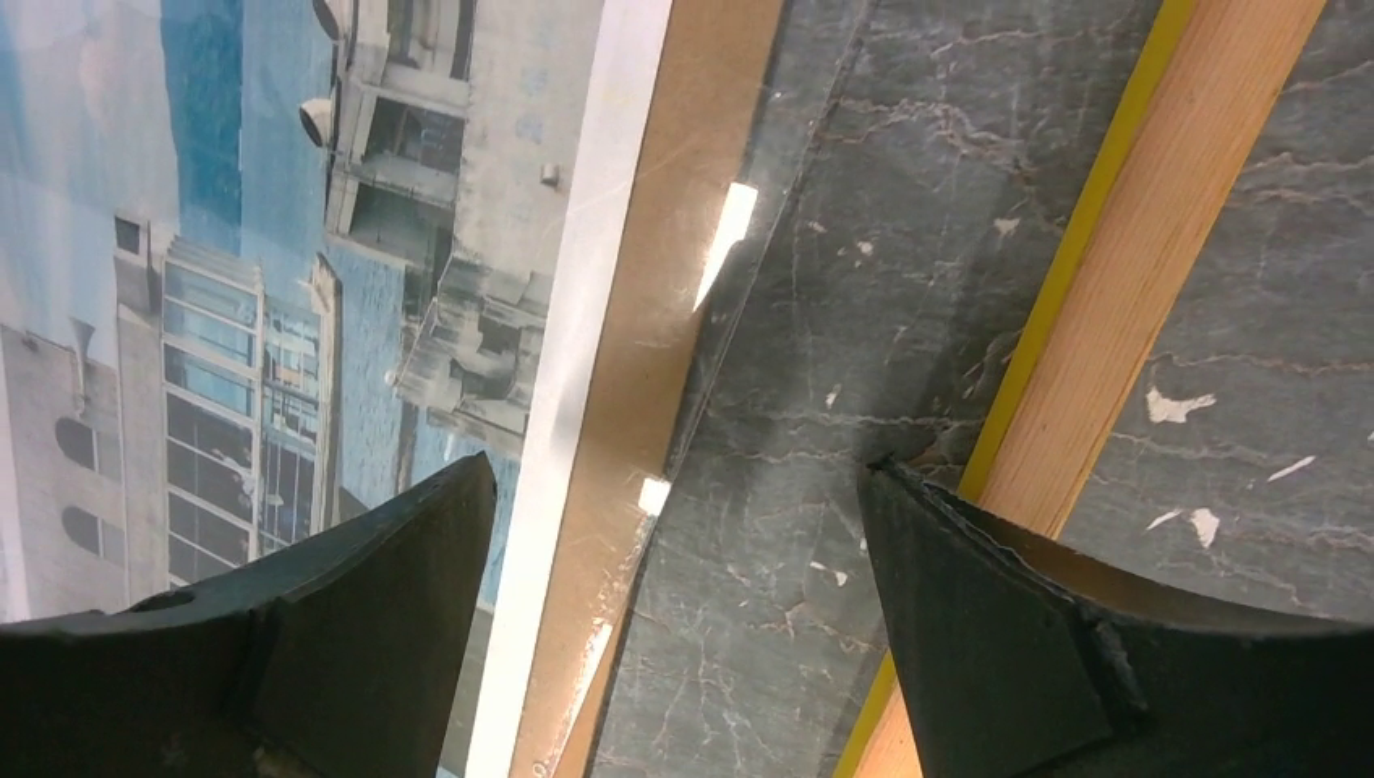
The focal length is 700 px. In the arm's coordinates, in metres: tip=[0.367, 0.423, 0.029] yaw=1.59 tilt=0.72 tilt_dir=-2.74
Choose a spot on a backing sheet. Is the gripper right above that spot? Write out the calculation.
Backing sheet: at (681, 292)
Going straight down, the gripper lands at: (697, 448)
Gap right in the picture: about -0.003 m
Gap up in the picture: about 0.036 m
Picture right, in the arm's axes = (cos(yaw), sin(yaw)) = (cos(1.59), sin(1.59)) = (-0.019, 1.000)
Picture up, in the arm's axes = (-sin(yaw), cos(yaw)) = (-1.000, -0.019)
Move = gap right * picture right + gap up * picture up = -0.003 * (-0.019, 1.000) + 0.036 * (-1.000, -0.019) = (-0.036, -0.004) m
Target = tip + move = (0.367, 0.423) + (-0.036, -0.004) = (0.331, 0.419) m
Distance to move = sqrt((-0.036)^2 + (-0.004)^2) = 0.036 m
Lined up (within 0.02 m)? 0.036 >= 0.02, so no
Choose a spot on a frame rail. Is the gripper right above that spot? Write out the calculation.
Frame rail: at (1151, 243)
Going straight down, the gripper lands at: (697, 448)
Gap right in the picture: about 0.085 m
Gap up in the picture: about 0.047 m
Picture right, in the arm's axes = (cos(yaw), sin(yaw)) = (cos(1.59), sin(1.59)) = (-0.019, 1.000)
Picture up, in the arm's axes = (-sin(yaw), cos(yaw)) = (-1.000, -0.019)
Move = gap right * picture right + gap up * picture up = 0.085 * (-0.019, 1.000) + 0.047 * (-1.000, -0.019) = (-0.049, 0.084) m
Target = tip + move = (0.367, 0.423) + (-0.049, 0.084) = (0.318, 0.507) m
Distance to move = sqrt((-0.049)^2 + 0.084^2) = 0.097 m
Lined up (within 0.02 m)? 0.097 >= 0.02, so no
